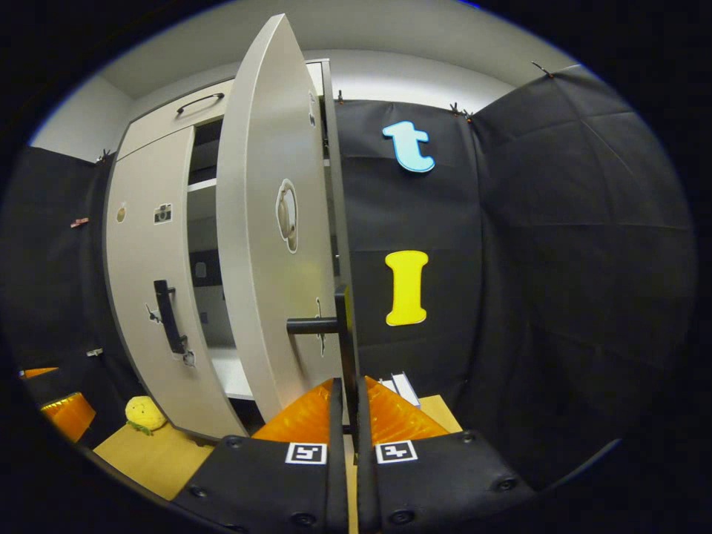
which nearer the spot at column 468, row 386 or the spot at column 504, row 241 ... the spot at column 504, row 241
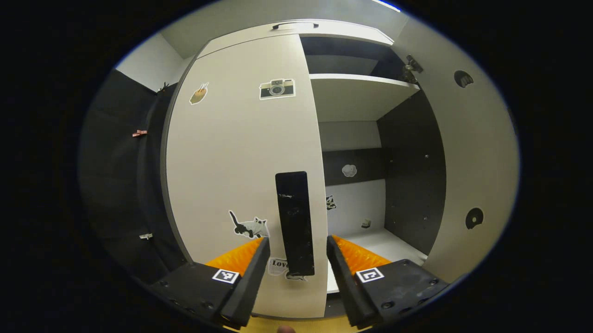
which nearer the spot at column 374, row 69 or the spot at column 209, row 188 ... the spot at column 209, row 188
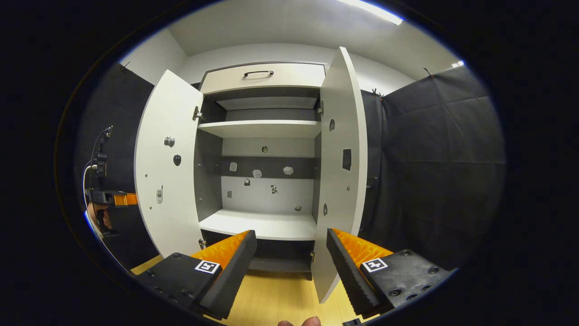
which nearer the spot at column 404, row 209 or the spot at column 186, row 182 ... the spot at column 186, row 182
